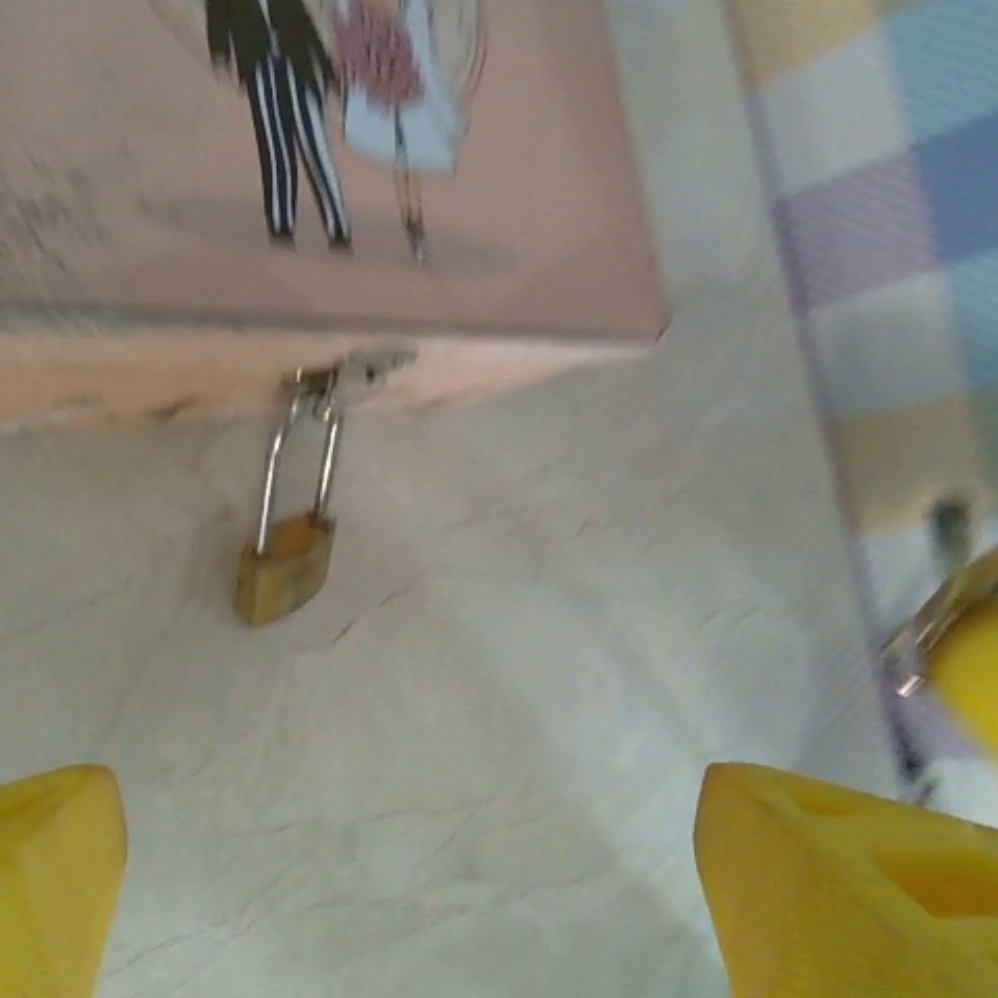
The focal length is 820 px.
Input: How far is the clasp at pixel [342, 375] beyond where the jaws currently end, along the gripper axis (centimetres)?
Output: 11.6 cm
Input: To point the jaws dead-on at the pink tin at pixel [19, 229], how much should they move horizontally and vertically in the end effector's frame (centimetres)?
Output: Left by 5.9 cm / up by 5.5 cm
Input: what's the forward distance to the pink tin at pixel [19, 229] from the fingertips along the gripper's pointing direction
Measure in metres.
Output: 0.063 m
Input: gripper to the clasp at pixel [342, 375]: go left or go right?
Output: Left
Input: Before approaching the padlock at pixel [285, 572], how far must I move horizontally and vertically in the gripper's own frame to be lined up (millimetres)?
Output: Left by 32 mm / down by 44 mm
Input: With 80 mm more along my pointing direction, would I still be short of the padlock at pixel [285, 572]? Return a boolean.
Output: True
